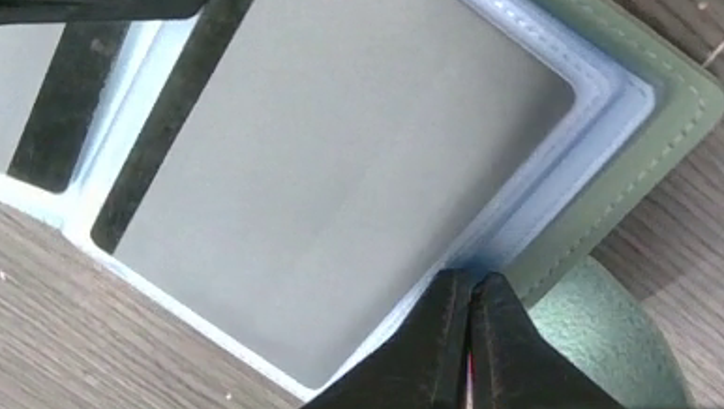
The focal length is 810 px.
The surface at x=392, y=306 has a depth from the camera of 15 cm.
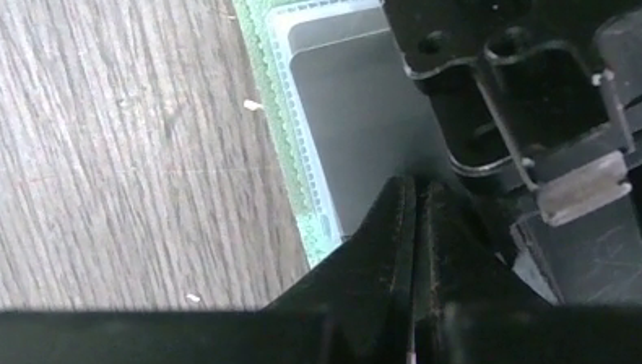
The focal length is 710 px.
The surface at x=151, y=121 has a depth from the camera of 15 cm.
